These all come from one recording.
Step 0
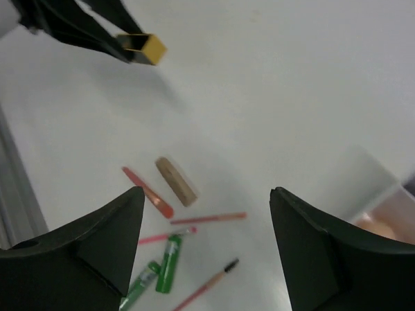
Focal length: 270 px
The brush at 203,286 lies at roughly 340 millimeters from the camera.
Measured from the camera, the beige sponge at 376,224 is 305 millimeters away.
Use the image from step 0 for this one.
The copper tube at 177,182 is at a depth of 376 millimeters.
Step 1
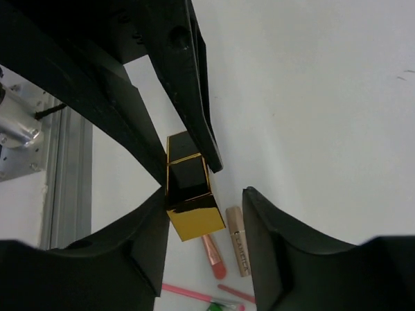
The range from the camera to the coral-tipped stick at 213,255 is 325 millimeters.
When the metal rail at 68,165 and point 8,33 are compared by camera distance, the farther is the metal rail at 68,165.
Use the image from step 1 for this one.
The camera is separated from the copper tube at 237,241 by 317 millimeters.
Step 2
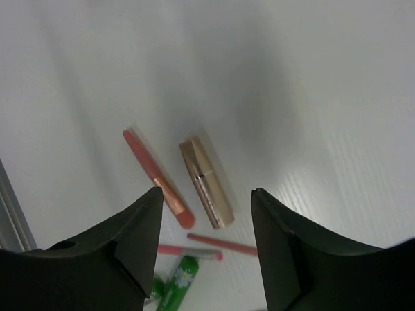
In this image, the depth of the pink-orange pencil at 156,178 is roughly 247 millimeters.
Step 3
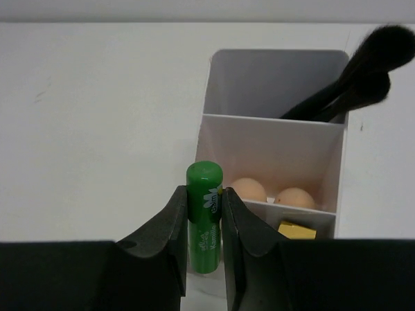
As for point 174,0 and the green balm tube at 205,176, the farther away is point 174,0.
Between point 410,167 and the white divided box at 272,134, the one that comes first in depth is the white divided box at 272,134.
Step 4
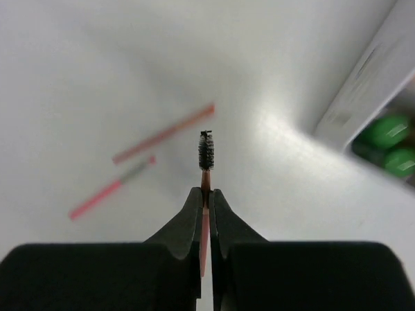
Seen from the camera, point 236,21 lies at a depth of 215 millimeters.
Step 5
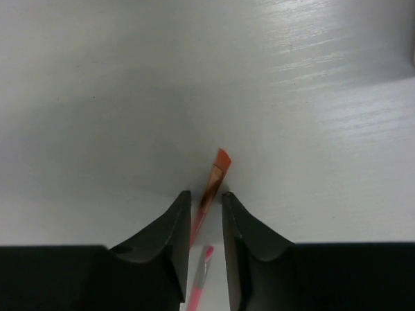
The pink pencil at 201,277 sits 188 millimeters from the camera.
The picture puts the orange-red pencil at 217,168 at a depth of 140 millimeters.
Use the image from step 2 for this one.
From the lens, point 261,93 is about 229 millimeters away.
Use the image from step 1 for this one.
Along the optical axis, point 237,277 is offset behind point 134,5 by 225 millimeters.
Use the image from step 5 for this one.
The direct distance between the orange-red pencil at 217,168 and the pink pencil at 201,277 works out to 92 millimeters.
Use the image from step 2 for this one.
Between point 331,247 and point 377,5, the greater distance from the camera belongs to point 377,5.
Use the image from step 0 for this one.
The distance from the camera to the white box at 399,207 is 250 millimeters.
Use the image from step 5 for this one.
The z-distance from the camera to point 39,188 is 154 millimeters.
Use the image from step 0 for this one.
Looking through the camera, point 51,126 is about 479 millimeters away.
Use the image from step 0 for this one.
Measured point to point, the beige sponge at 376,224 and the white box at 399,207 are 64 millimeters apart.
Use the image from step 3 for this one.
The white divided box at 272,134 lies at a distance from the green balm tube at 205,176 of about 84 millimeters.
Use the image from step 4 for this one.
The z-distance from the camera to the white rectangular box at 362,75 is 186 millimeters.
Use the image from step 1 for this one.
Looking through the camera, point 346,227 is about 309 millimeters away.
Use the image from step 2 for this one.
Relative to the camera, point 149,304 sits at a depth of 271 millimeters.
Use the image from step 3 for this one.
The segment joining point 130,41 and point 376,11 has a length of 404 millimeters.
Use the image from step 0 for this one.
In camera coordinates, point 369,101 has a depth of 375 millimeters.
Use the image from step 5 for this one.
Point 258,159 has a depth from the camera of 136 millimeters.
